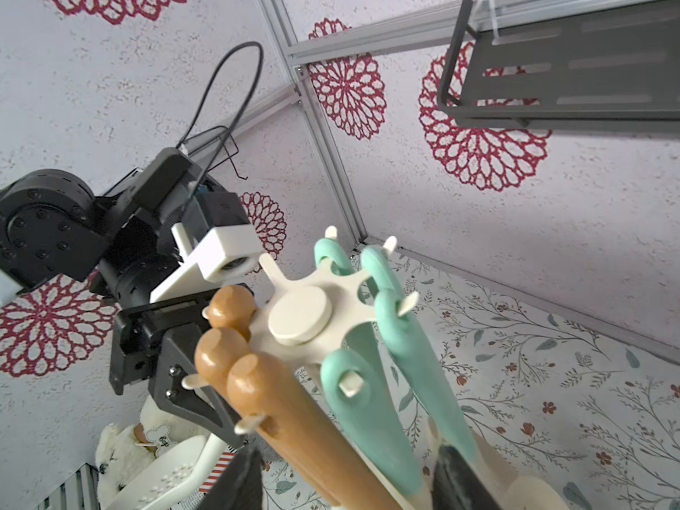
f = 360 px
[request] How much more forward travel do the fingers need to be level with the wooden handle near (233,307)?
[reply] 7.5 cm.
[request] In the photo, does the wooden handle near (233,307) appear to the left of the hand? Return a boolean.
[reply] True
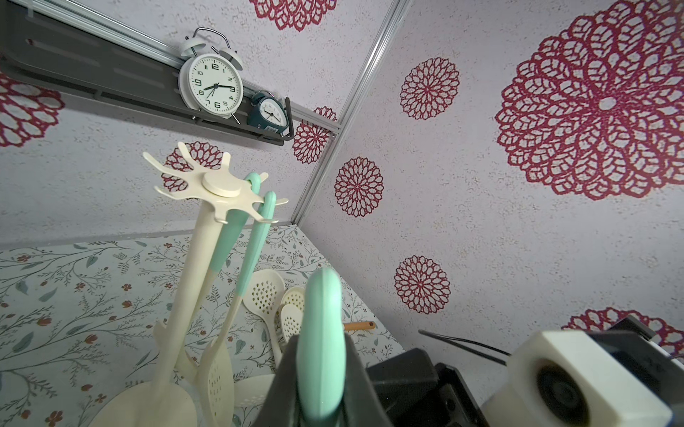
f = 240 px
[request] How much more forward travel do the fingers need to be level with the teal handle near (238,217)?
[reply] 10.9 cm.
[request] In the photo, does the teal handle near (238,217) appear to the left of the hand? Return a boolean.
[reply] True
